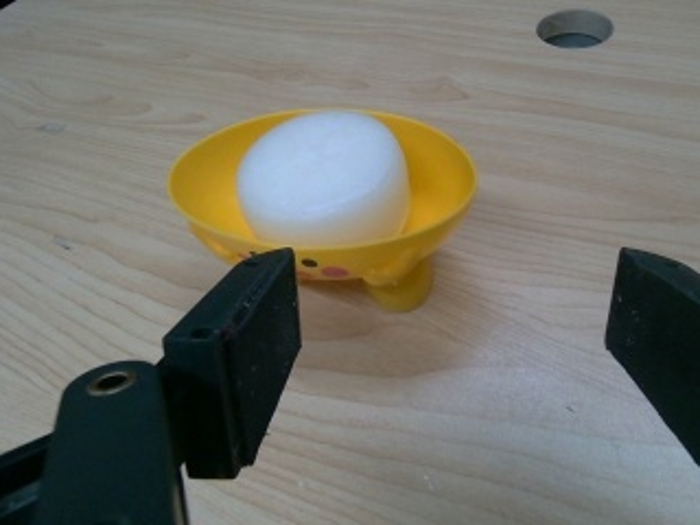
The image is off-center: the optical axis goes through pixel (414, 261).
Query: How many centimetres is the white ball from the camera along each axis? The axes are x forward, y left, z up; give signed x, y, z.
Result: [17.0, 3.2, 2.9]
